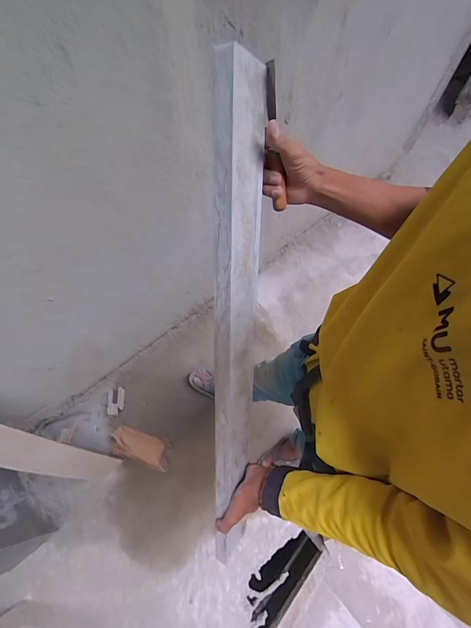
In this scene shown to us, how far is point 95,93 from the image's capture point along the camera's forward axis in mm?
540

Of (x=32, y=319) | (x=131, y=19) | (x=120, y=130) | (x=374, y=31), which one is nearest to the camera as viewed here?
(x=131, y=19)

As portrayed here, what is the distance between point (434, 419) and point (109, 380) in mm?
1309

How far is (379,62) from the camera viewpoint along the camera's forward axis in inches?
45.17

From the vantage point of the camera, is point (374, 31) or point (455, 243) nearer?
point (455, 243)

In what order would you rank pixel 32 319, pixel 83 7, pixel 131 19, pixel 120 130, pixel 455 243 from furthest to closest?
pixel 32 319, pixel 120 130, pixel 131 19, pixel 83 7, pixel 455 243

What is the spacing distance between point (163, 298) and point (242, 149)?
86.6 centimetres

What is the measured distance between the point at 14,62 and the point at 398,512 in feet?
2.517

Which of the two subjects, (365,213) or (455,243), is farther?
(365,213)

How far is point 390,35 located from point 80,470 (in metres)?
1.857

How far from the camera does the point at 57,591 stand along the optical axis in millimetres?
1058

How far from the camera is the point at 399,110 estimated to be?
1496mm

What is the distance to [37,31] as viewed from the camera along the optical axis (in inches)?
17.11

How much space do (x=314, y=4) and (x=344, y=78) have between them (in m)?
0.315

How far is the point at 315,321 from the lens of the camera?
1568 millimetres

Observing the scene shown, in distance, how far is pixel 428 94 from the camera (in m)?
1.555

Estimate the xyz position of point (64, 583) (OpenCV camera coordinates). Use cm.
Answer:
(-58.8, 92.8, 107.0)

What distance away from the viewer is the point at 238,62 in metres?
0.325

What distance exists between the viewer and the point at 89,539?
1108 mm

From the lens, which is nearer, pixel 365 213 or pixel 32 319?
pixel 365 213

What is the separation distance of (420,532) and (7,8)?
76.0 centimetres

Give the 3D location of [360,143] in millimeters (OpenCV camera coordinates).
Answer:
(603, -823, 1497)

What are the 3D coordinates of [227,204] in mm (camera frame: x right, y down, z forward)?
(-9, -126, 358)
